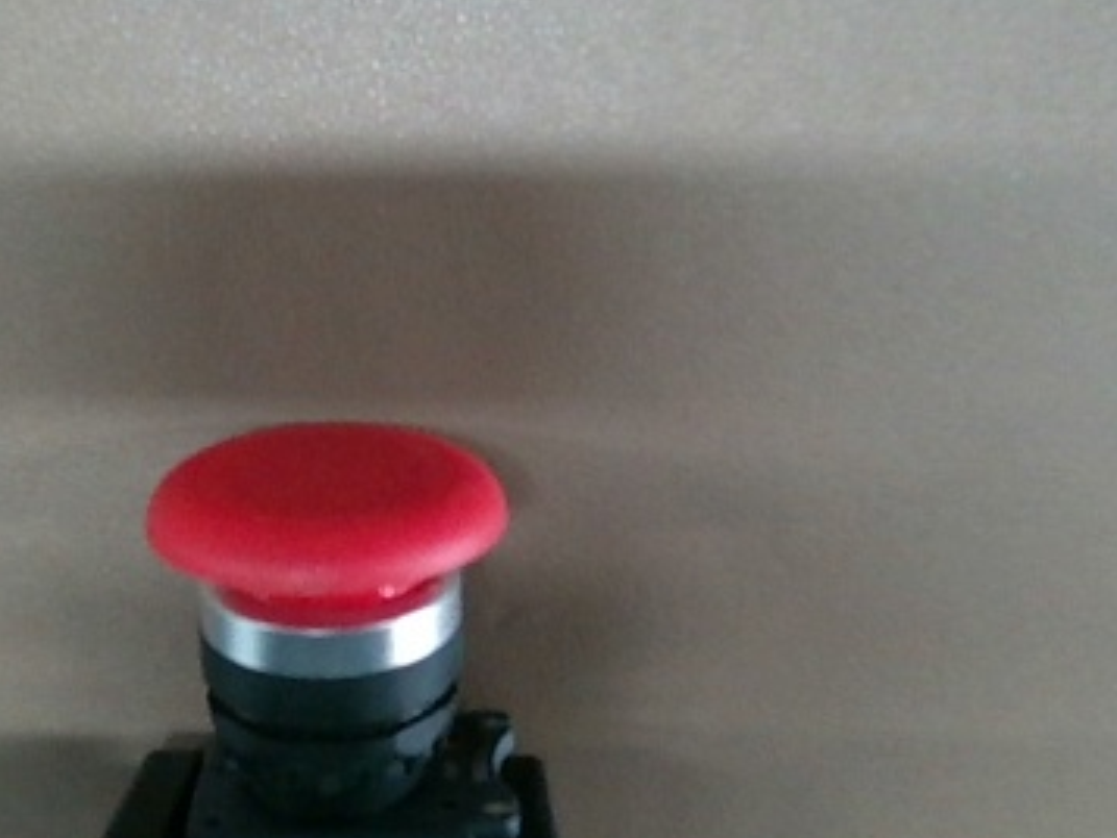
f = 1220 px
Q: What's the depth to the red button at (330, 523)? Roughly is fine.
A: 0.13 meters
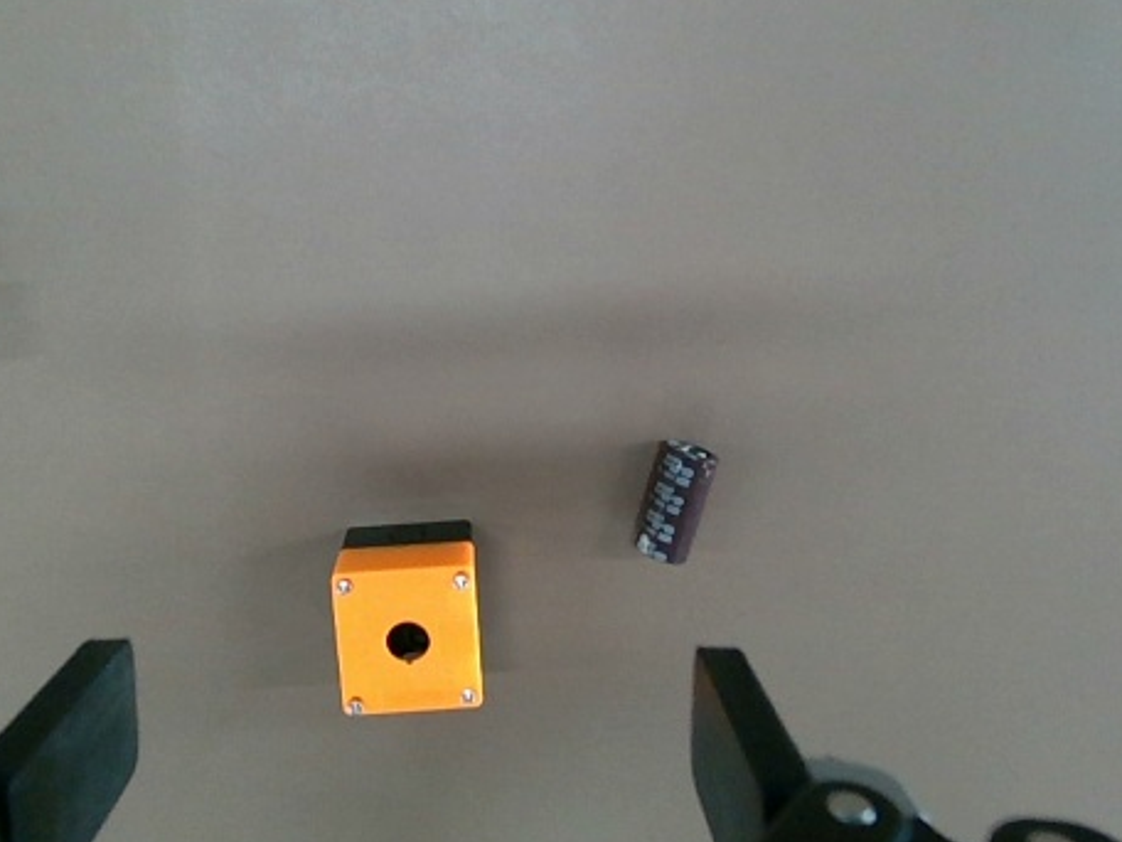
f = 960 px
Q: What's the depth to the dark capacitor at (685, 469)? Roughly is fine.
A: 0.51 meters
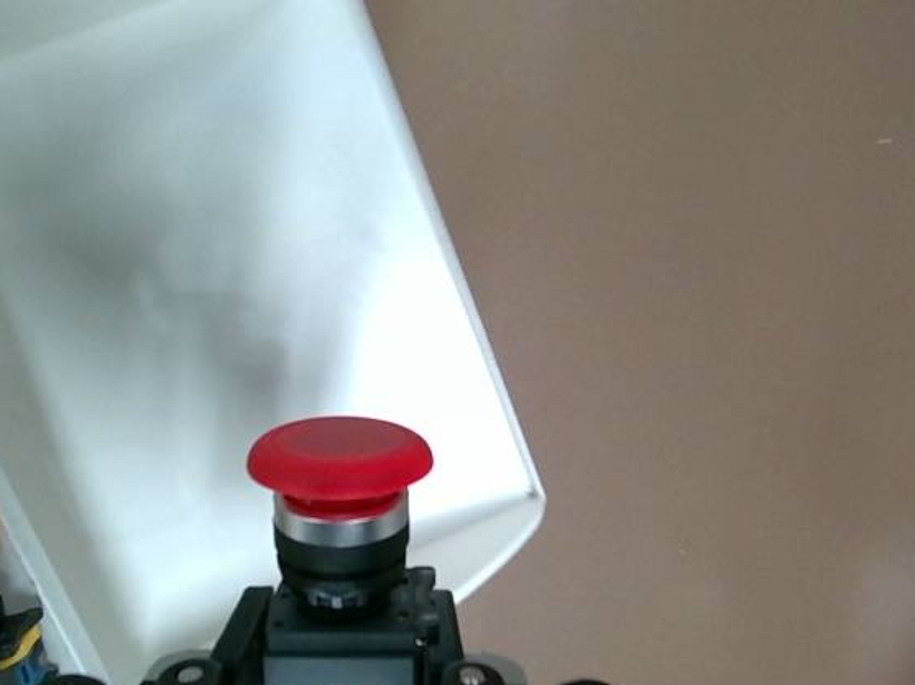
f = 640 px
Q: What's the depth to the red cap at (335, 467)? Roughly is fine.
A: 0.13 meters
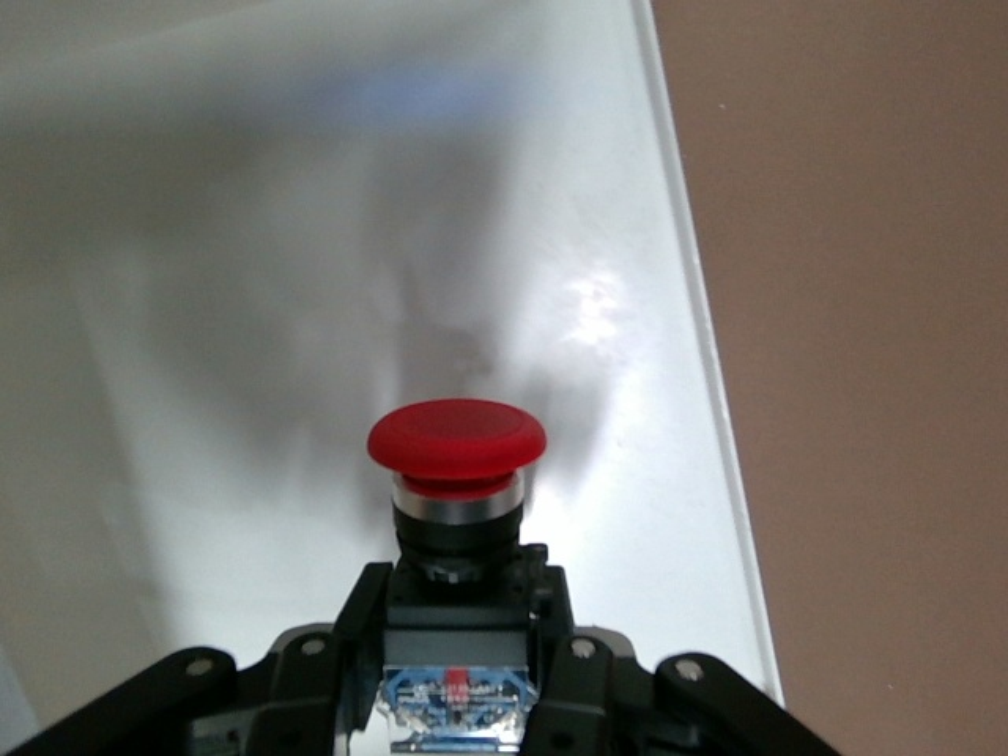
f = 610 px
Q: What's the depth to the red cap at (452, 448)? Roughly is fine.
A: 0.13 meters
